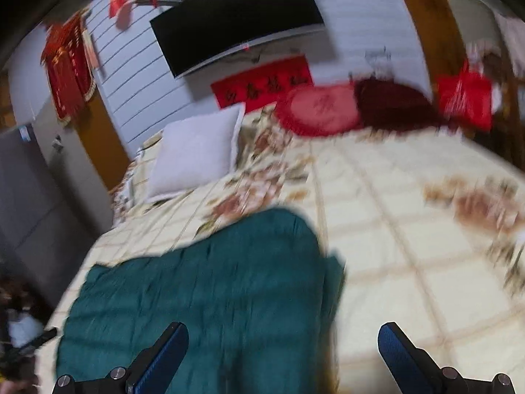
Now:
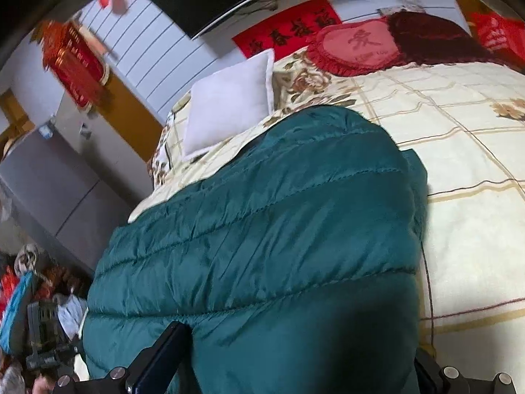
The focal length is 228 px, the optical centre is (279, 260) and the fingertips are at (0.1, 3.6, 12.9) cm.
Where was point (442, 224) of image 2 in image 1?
[350, 298]
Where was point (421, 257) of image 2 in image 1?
[331, 324]
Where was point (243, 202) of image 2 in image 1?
[206, 293]
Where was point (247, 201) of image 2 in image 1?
[209, 293]
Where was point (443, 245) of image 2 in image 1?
[348, 313]
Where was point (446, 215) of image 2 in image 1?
[354, 292]
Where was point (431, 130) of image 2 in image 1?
[360, 218]
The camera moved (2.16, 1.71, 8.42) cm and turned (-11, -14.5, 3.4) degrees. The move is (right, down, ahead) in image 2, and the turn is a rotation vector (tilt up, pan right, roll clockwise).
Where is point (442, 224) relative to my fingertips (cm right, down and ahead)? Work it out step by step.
Match in image 1: (350, 298)
Lens distortion: too large to triangulate
Estimated depth ≈ 12.5 cm
Right of the camera ≈ 11.2 cm
Down from the camera ≈ -2.4 cm
From the fingertips = (right, down, depth) - fingertips = (11.2, -2.4, 12.5) - (0.1, 3.6, 12.9) = (11.1, -6.0, -0.4) cm
Between the fingers? no
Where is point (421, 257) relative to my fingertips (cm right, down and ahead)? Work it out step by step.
Match in image 1: (331, 324)
Lens distortion: too large to triangulate
Estimated depth ≈ 12.3 cm
Right of the camera ≈ 8.9 cm
Down from the camera ≈ -0.1 cm
From the fingertips = (right, down, depth) - fingertips = (8.9, -0.1, 12.3) - (0.1, 3.6, 12.9) = (8.8, -3.7, -0.6) cm
Between the fingers? no
